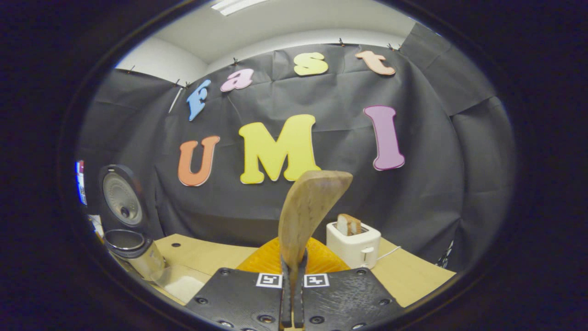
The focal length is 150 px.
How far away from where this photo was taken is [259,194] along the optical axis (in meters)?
0.621

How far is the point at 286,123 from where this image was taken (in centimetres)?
62.1

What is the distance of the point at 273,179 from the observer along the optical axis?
61.3cm

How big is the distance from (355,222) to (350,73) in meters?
0.830

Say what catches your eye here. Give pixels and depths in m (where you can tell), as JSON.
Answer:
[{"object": "toaster", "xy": [353, 241], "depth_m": 0.348}, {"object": "cooker", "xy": [131, 248]}, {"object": "spoon", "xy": [309, 207]}]

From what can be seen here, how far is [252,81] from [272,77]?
127 millimetres

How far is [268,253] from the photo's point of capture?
0.102 m

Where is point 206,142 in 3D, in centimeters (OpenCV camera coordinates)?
(-46.7, -22.5, 71.5)

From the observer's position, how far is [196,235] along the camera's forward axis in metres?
0.701

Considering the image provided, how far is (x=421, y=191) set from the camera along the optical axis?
1.575 ft

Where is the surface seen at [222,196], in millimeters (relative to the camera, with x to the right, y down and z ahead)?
(-327, 91, 655)

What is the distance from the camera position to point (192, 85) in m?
0.820

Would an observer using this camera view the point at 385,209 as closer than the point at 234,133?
Yes

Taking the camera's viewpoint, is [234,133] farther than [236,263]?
Yes

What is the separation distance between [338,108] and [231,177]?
0.598m

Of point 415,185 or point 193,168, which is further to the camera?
point 193,168

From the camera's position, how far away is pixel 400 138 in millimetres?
502

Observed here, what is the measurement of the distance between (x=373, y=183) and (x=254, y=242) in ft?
1.944
